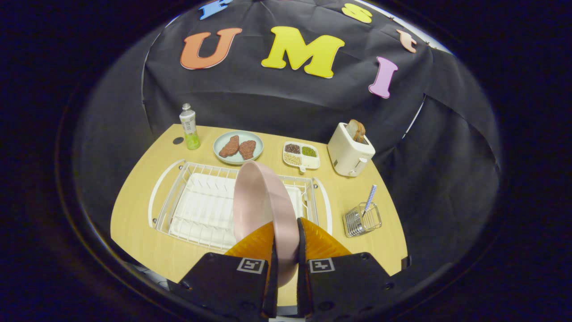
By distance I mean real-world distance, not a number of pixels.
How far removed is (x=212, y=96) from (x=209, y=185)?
53.4 centimetres

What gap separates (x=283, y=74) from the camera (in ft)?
1.809

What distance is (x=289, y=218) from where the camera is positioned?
0.109 m

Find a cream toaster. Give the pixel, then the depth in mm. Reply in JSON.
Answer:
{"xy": [349, 150], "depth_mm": 510}

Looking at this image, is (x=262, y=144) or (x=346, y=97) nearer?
(x=262, y=144)

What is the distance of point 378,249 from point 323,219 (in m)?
0.259

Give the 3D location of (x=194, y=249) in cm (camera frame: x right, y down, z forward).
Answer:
(-24.9, 25.2, 24.3)

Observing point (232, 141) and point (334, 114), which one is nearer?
point (232, 141)

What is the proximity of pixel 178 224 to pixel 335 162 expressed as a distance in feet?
2.074

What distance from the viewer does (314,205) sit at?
1.223ft

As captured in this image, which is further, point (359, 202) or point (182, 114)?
point (359, 202)

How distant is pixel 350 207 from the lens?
1.538 feet

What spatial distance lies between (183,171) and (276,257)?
0.427 meters

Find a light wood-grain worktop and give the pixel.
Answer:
[143,223]

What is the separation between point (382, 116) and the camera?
73.1 cm

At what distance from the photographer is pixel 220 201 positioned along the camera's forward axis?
0.369 metres

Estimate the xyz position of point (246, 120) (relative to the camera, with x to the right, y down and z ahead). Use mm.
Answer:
(-234, -277, 722)

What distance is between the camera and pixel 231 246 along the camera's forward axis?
0.908ft

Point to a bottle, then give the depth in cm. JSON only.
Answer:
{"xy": [189, 126], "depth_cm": 42.5}

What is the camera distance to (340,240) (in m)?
0.363
